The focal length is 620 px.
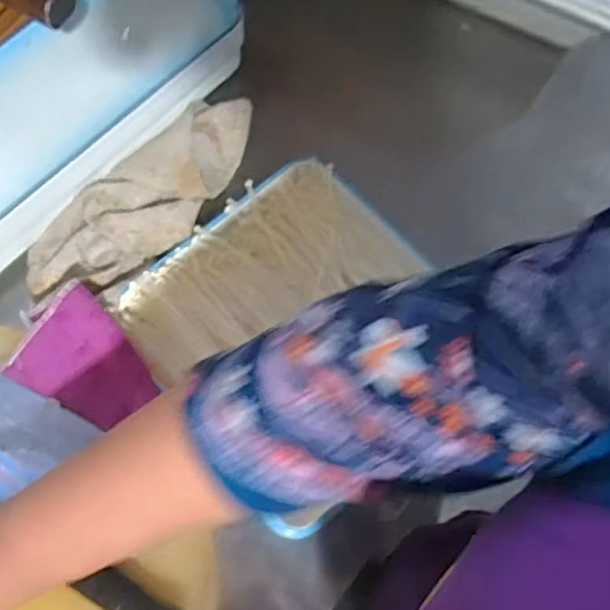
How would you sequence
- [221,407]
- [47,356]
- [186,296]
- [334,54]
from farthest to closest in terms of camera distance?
[334,54] → [186,296] → [47,356] → [221,407]

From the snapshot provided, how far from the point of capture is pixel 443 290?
10.99 inches

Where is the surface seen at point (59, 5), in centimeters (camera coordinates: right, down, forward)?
(-17.2, -20.2, 44.3)

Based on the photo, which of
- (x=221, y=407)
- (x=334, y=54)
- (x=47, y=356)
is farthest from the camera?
(x=334, y=54)

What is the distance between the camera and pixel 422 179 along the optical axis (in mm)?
715

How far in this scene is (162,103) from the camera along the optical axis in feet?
1.94

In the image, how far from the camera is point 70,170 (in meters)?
0.54

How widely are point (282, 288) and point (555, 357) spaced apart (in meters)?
0.31

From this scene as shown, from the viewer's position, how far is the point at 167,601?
403 millimetres

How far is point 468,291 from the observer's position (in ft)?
0.89

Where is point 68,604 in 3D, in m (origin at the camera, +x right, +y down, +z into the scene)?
(-0.163, 0.208, 0.383)

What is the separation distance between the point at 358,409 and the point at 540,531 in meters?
0.09

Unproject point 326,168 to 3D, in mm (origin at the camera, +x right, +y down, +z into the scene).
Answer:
(10, -112, 588)

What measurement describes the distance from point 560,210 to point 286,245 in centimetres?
28.7

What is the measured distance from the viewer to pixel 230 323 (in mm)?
505

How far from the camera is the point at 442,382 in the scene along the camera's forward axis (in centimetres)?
26.5

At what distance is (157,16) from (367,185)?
266mm

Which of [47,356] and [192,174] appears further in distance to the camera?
[192,174]

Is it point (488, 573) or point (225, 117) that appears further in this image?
point (225, 117)

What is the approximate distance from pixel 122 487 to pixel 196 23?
1.508ft

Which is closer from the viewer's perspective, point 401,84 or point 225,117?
point 225,117

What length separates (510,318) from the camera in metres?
0.25
